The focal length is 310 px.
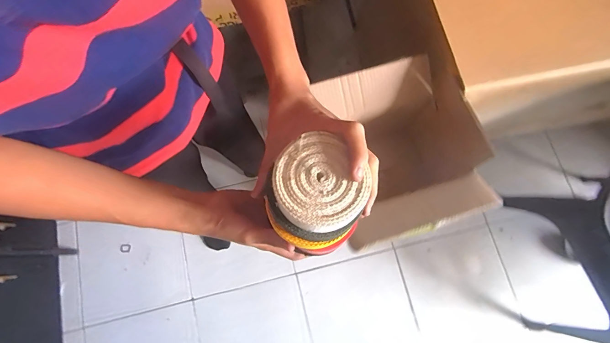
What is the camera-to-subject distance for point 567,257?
1.20m

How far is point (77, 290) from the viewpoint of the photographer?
3.745ft

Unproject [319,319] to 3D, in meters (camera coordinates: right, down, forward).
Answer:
(0.053, 0.551, 1.152)

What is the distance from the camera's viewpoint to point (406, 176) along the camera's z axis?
687 mm

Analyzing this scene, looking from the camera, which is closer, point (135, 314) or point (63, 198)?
point (63, 198)

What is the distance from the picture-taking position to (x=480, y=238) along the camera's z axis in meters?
1.25

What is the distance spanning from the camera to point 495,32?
59.1 centimetres

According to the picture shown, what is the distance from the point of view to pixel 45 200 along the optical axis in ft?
0.97

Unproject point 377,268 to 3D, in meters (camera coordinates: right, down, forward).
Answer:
(0.279, 0.374, 1.200)

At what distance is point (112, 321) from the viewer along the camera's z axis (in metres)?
1.13

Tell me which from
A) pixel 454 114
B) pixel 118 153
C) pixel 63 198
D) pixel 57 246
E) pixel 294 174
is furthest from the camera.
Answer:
pixel 57 246

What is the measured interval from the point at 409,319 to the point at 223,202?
3.446 ft

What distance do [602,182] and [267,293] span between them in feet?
4.39

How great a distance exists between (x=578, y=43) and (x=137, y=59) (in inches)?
29.46

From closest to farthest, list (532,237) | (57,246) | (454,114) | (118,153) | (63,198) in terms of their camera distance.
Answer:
(63,198)
(118,153)
(454,114)
(57,246)
(532,237)

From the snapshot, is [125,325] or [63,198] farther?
[125,325]

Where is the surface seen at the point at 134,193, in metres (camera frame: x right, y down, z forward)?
(-0.185, 0.024, 0.337)

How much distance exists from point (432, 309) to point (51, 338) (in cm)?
128.9

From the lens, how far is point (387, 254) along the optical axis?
3.959 feet

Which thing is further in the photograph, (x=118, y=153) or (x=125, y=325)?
(x=125, y=325)

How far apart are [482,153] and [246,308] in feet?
3.24

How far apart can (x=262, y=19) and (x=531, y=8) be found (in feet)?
1.95

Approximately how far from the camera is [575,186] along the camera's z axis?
1296mm
